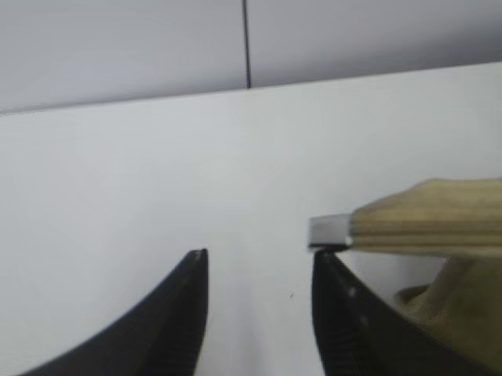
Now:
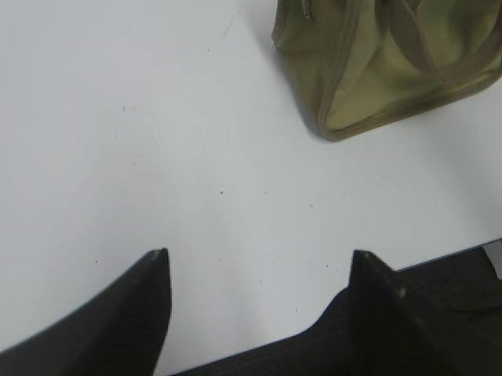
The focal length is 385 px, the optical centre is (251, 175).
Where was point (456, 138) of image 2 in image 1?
out of view
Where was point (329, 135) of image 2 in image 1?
out of view
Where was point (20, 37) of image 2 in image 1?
[43, 239]
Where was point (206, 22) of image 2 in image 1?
[296, 239]
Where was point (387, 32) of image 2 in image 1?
out of view
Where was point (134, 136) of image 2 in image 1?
out of view
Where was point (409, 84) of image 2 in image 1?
out of view
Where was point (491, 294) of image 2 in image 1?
out of view
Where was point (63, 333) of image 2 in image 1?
on the gripper
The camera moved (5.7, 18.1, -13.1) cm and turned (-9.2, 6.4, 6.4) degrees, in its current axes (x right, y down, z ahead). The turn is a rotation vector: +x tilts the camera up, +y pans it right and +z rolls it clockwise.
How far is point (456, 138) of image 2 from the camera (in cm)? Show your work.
In image 1: out of view, so can't triangulate
Depth ≈ 39.1 cm
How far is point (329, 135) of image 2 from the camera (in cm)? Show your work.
In image 1: out of view, so can't triangulate
Depth ≈ 37.4 cm
